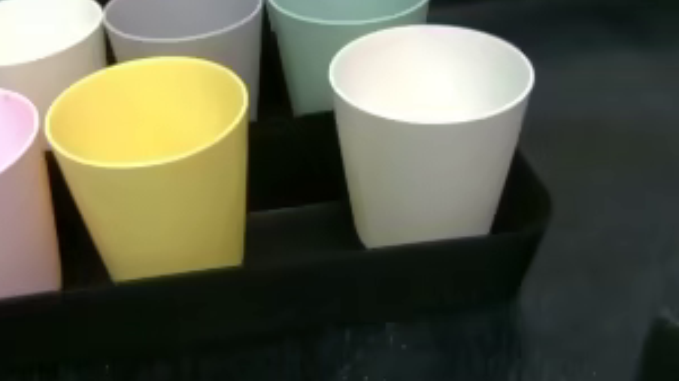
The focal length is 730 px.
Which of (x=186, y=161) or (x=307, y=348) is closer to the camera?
(x=186, y=161)

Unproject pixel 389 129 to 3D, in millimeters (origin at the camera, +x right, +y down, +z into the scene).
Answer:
(17, -22, 262)

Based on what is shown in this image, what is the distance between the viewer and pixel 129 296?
0.265 meters

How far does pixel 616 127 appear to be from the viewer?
40.5cm

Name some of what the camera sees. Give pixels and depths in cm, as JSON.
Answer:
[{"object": "black tray", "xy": [452, 269], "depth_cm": 29.0}]

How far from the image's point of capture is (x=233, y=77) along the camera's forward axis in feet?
0.892

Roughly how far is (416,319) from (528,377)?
0.046 m

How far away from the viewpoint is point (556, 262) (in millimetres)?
323

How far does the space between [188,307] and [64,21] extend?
0.177 metres

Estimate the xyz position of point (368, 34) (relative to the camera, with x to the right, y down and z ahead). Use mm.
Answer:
(12, -66, 306)

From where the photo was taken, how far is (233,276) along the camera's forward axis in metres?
0.269

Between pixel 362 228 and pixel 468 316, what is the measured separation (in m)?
0.053

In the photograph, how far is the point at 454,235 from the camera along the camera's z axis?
11.54 inches

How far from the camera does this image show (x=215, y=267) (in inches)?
11.07

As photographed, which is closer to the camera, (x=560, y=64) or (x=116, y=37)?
(x=116, y=37)

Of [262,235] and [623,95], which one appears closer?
[262,235]

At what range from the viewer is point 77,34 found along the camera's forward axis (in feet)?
1.175

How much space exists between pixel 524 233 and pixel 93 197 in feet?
0.515
